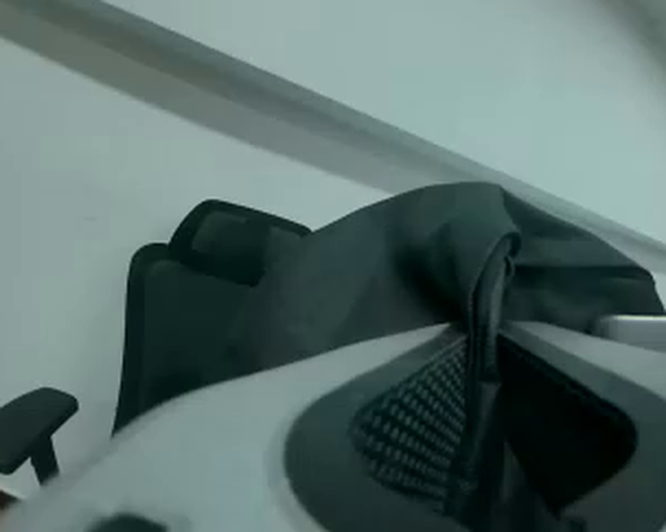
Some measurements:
Operator: How far from the camera would you say the chair seen at (207, 281) is (cm)? Leave out the unit.
Robot: 85.8
Operator: quick check: point (314, 27) or point (312, 121) closer to cam?
Robot: point (314, 27)
Operator: Now determine: point (391, 152) or point (632, 237), which is farther from the camera?
Robot: point (632, 237)
Operator: i need the depth for point (323, 5)
Report lengths in cm. Leave out the unit.
Robot: 73.3
Operator: Looking at this photo, what's the depth of point (239, 272) (cm)? Leave out the unit.
Robot: 87.0
Operator: Say the depth of point (454, 49). Report lengths in cm. Leave out the unit.
Robot: 81.7
